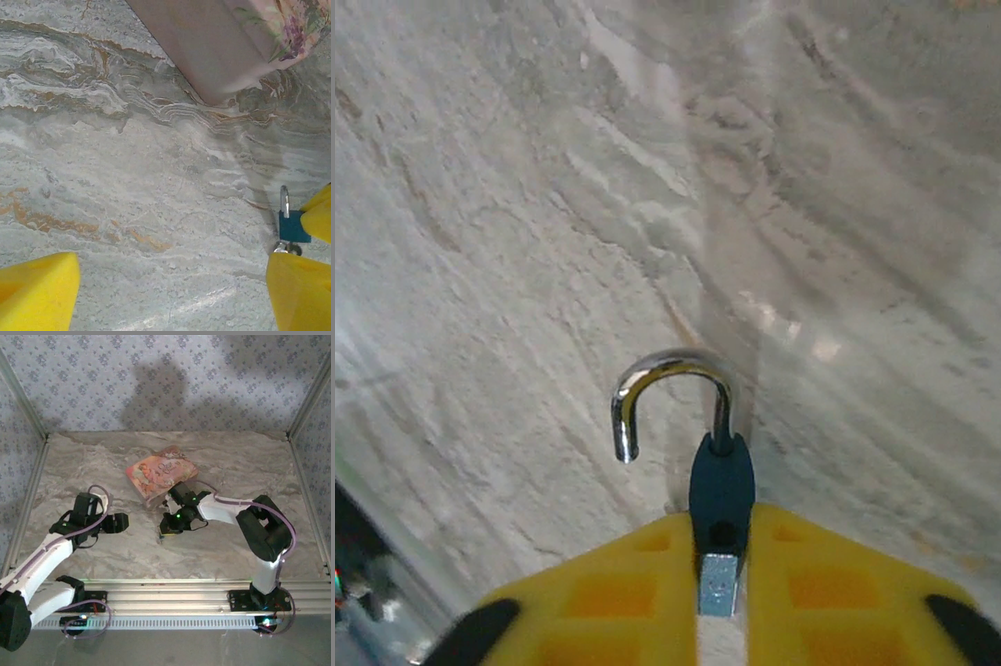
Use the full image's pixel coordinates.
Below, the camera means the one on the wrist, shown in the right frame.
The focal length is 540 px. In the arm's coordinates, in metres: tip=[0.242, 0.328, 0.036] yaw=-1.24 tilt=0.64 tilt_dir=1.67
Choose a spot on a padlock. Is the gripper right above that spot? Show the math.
Padlock: at (723, 481)
Where the gripper would land: (736, 524)
Gap right in the picture ≈ -0.004 m
Gap up in the picture ≈ 0.006 m
Picture right, in the arm's axes = (cos(yaw), sin(yaw)) = (cos(-1.24), sin(-1.24)) = (0.325, -0.946)
Picture up, in the arm's axes = (-sin(yaw), cos(yaw)) = (0.946, 0.325)
Move = gap right · picture right + gap up · picture up = -0.004 · (0.325, -0.946) + 0.006 · (0.946, 0.325) = (0.004, 0.006) m
Target = tip + move = (0.242, 0.328) + (0.004, 0.006) = (0.246, 0.334) m
Length of the move = √(0.004² + 0.006²) = 0.007 m
Lined up (within 0.02 m)? 0.007 < 0.02, so yes
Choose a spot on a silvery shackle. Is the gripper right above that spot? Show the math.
Silvery shackle: at (672, 367)
Where the gripper would land: (736, 524)
Gap right in the picture ≈ -0.019 m
Gap up in the picture ≈ 0.025 m
Picture right, in the arm's axes = (cos(yaw), sin(yaw)) = (cos(-1.24), sin(-1.24)) = (0.325, -0.946)
Picture up, in the arm's axes = (-sin(yaw), cos(yaw)) = (0.946, 0.325)
Move = gap right · picture right + gap up · picture up = -0.019 · (0.325, -0.946) + 0.025 · (0.946, 0.325) = (0.017, 0.026) m
Target = tip + move = (0.242, 0.328) + (0.017, 0.026) = (0.259, 0.354) m
Length of the move = √(0.017² + 0.026²) = 0.031 m
Lined up (within 0.02 m)? 0.031 ≥ 0.02, so no
